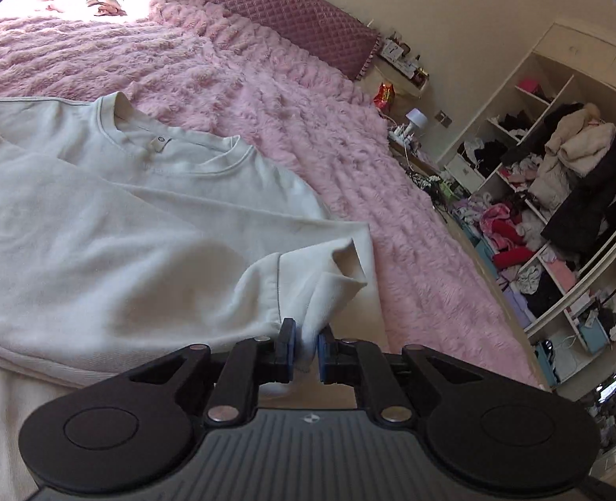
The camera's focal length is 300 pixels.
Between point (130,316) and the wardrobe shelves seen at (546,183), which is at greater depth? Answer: Farther: the wardrobe shelves seen at (546,183)
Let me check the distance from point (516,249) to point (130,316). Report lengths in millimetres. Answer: Looks like 2058 mm.
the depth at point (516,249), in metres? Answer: Point (516,249) sits about 1.583 m away.
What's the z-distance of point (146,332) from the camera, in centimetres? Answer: About 11.4 cm from the camera.
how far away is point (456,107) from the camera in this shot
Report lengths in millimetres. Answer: It's roughly 2017 mm from the lens.
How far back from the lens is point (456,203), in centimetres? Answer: 211.3 cm or so.
